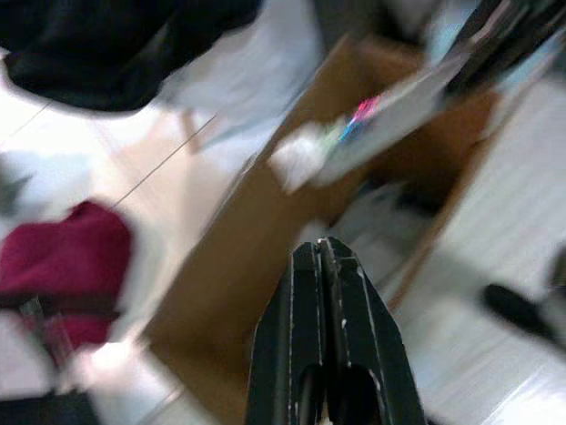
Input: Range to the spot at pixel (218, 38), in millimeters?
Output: 535 mm.
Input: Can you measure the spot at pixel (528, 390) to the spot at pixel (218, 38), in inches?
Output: 28.4 in.
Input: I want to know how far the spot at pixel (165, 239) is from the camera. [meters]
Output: 0.914 m.
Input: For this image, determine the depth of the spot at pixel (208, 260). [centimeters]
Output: 41.4 cm.
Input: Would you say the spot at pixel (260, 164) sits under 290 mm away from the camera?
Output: No.
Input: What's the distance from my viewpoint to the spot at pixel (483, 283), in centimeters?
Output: 65.4 cm.
